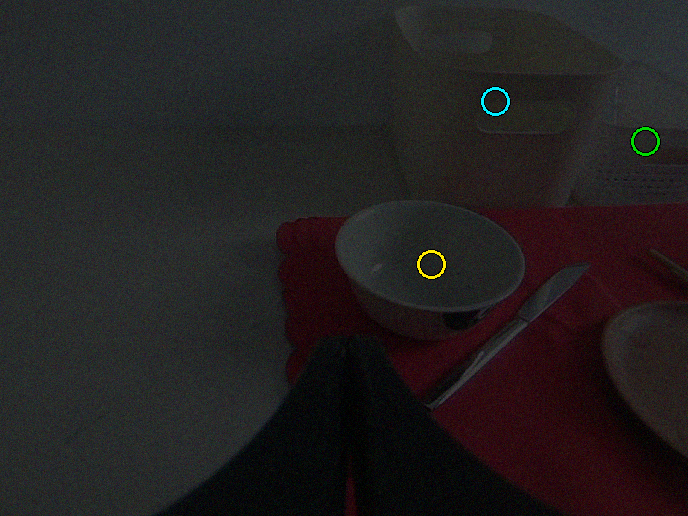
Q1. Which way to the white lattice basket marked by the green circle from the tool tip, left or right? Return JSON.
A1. {"result": "right"}

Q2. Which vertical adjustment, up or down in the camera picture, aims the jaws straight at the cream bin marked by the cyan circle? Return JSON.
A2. {"result": "up"}

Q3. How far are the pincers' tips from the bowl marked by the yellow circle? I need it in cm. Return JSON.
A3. {"result_cm": 29.3}

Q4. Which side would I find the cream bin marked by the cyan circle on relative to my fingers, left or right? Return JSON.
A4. {"result": "right"}

